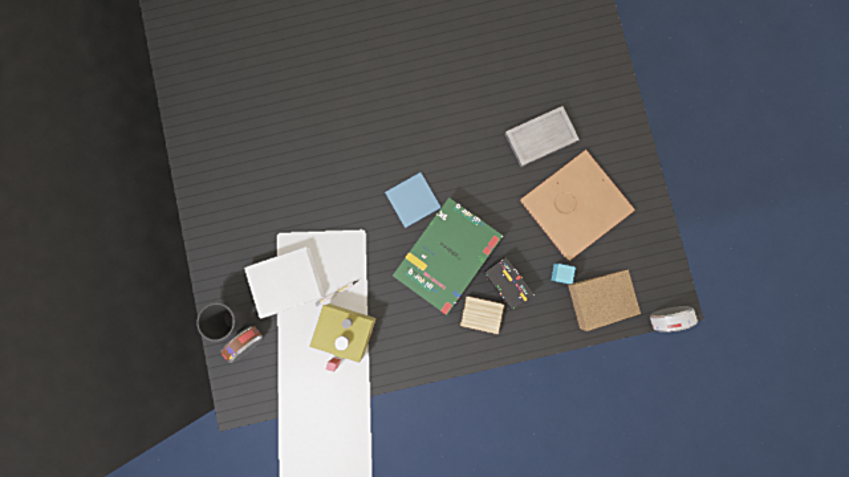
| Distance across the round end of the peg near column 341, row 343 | 1.0 inches |
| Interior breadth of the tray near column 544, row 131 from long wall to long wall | 2.7 inches |
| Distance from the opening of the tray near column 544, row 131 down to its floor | 0.3 inches |
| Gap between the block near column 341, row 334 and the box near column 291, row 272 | 0.7 inches |
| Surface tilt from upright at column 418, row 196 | 90 deg |
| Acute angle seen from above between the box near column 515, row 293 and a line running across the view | 54 deg |
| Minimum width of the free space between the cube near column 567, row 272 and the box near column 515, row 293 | 2.2 inches |
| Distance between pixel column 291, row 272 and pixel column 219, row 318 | 7.6 inches |
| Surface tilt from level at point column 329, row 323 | 0 deg |
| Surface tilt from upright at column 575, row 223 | 90 deg |
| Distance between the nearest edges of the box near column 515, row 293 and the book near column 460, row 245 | 0.5 inches |
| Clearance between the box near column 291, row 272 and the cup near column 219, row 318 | 1.4 inches |
